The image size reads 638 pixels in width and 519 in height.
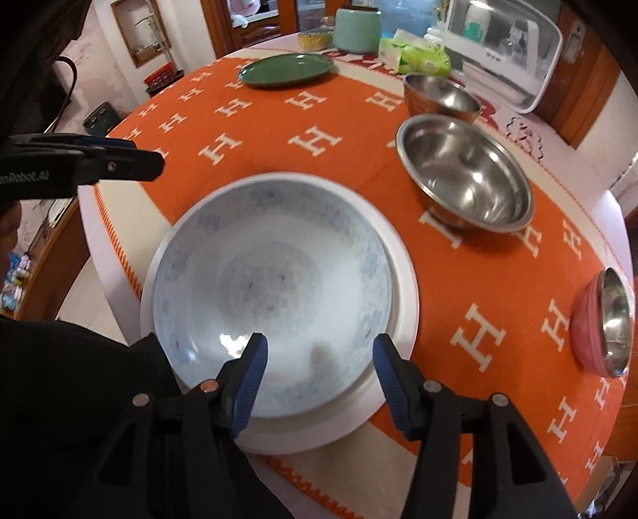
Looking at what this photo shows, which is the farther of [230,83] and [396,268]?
[230,83]

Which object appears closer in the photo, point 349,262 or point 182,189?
point 349,262

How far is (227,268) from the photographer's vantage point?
190 millimetres

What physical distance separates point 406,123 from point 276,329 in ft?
0.712

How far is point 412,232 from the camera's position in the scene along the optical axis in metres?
0.200

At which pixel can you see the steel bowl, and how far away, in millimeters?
[466,175], 216 millimeters

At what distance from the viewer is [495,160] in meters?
0.189

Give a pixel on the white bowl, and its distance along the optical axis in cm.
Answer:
(271, 295), 18.1 cm

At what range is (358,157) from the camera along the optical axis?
0.772 feet

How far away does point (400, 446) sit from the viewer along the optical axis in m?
0.139

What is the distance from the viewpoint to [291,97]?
0.292 m

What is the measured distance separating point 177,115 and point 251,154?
0.768 feet

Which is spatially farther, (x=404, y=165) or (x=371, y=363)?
(x=404, y=165)

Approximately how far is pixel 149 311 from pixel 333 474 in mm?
193

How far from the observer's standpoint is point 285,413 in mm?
136

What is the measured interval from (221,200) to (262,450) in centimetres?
19.9

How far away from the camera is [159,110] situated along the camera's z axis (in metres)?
0.329

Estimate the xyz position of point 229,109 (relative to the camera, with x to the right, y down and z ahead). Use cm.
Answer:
(-13.8, -25.4, 29.1)

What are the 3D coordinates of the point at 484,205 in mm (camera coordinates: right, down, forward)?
(170, -72, 202)
